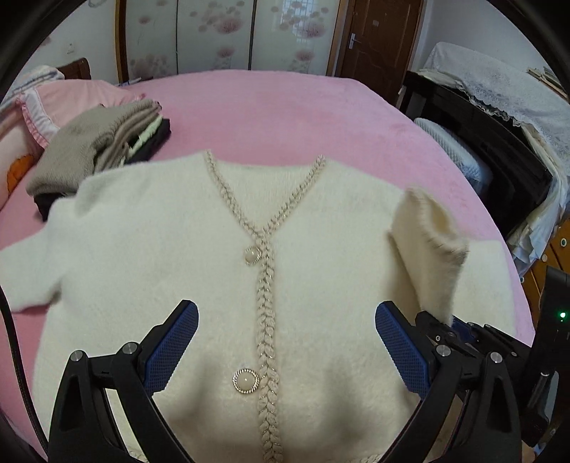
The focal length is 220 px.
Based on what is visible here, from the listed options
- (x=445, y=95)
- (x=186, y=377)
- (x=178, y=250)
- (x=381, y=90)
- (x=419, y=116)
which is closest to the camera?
(x=186, y=377)

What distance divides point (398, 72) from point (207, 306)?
3.047 metres

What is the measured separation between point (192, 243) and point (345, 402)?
209 mm

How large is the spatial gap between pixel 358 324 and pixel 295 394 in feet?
0.276

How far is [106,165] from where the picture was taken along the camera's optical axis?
9.51 inches

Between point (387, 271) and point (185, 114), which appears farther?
point (185, 114)

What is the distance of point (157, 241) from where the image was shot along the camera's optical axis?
0.208 meters

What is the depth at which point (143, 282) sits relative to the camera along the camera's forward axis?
178mm

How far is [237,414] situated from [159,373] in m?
0.098

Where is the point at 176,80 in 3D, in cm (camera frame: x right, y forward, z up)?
(-59.3, 84.9, 88.5)

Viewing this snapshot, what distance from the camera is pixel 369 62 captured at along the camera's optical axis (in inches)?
69.62

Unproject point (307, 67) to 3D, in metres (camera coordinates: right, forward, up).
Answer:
(0.202, 1.466, 1.530)

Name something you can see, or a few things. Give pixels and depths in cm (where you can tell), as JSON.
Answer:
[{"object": "cream fluffy cardigan", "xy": [171, 271], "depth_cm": 19.1}, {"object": "pink bed", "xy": [285, 114], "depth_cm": 48.6}, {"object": "lace cloth", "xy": [499, 107]}, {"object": "brown door", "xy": [378, 39]}]

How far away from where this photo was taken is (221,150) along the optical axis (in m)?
0.354

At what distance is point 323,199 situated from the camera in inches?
10.99

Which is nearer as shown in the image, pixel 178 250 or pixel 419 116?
pixel 178 250

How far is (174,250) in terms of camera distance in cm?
20.6

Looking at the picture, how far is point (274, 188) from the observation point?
286 mm
